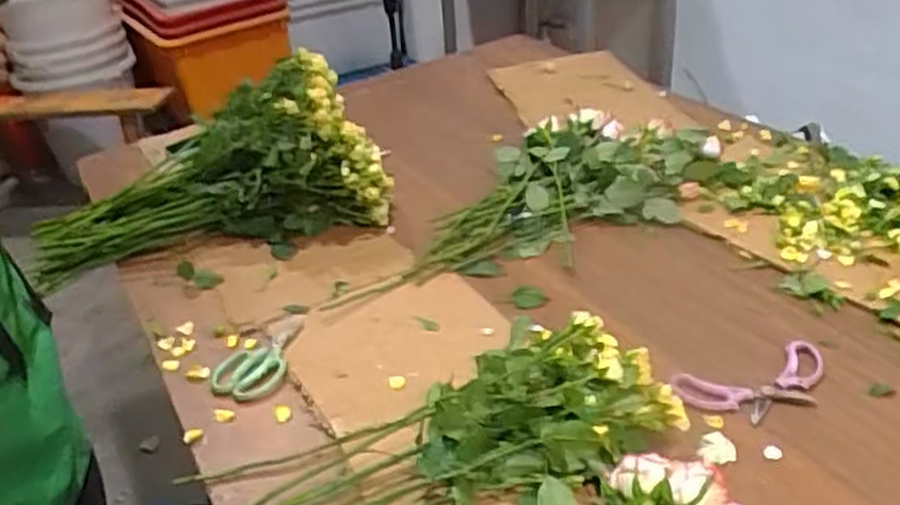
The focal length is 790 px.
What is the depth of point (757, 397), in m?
0.94
